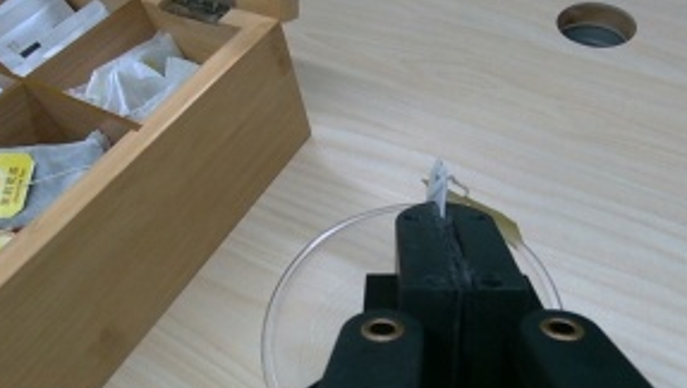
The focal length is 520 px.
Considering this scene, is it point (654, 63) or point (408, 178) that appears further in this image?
point (654, 63)

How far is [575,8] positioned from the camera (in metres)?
0.34

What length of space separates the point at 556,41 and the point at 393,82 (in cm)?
10.8

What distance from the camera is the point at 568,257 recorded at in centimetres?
22.4

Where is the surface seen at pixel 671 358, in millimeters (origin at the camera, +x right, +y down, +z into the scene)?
(129, 64, 190)

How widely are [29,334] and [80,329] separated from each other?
0.02 metres

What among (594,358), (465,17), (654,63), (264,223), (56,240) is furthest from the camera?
(465,17)

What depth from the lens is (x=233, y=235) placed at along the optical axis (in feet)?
0.86

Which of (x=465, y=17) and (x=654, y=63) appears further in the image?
(x=465, y=17)

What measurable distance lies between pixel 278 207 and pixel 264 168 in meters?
0.02

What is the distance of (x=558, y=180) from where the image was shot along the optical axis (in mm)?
252

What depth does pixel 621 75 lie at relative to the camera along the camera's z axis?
294 mm

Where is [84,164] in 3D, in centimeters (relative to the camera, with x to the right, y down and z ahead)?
(-10.3, -1.2, 21.9)

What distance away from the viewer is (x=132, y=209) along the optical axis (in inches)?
8.15

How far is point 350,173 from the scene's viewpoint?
277 mm

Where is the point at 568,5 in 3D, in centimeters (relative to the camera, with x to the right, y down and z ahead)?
(15.3, -12.8, 34.3)

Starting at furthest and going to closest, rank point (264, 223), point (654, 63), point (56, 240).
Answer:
point (654, 63), point (264, 223), point (56, 240)

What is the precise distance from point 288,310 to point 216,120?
0.09 meters

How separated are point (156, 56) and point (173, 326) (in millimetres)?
132

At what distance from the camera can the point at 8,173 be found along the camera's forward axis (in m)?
0.22

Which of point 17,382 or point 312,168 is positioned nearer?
point 17,382

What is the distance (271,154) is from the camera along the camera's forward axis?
0.27 m

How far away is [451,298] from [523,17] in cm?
31.3
